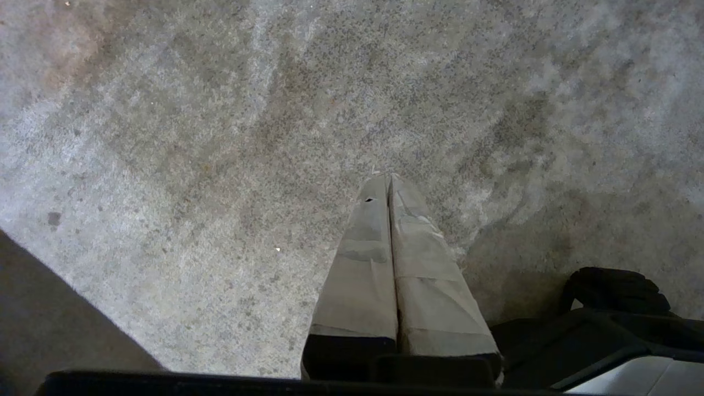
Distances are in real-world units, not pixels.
A straight line from pixel <425, 170> to pixel <612, 222> would be 0.285 metres long.
Along the camera's viewing axis, pixel <122, 331> is 0.561 metres out.
From the viewpoint of this photo, pixel <244, 25> is 0.470 metres away.
Relative to the camera, pixel <425, 170> sits at a depth of 0.502 metres.
Measured from the camera, pixel <109, 174> is 0.513 metres away.
The Euclidean distance from pixel <122, 331> to pixel <702, 278> measures 0.890 metres.
The camera sees pixel <702, 278> at a depth of 0.526 metres.
